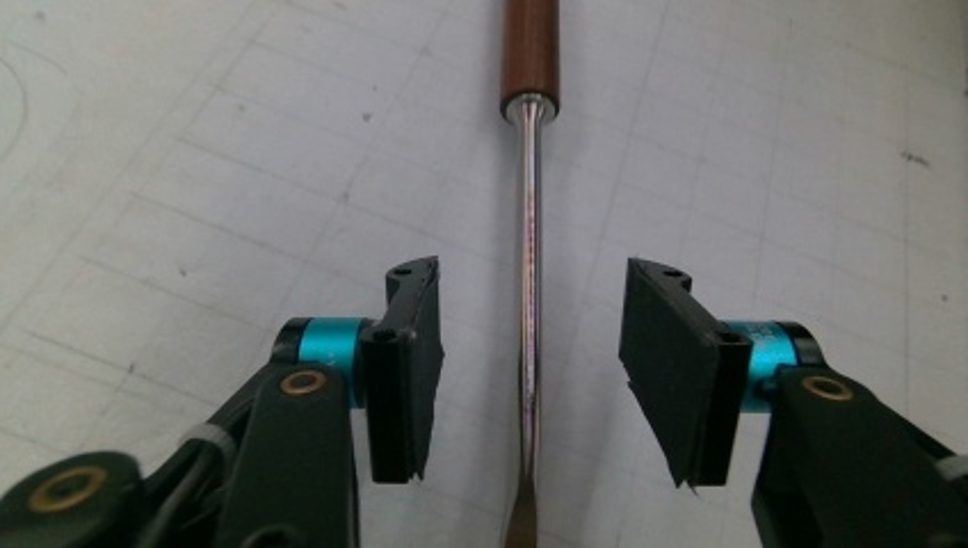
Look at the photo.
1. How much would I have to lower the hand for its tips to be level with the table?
0.019 m
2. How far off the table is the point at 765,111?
0.000 m
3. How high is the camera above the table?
0.126 m
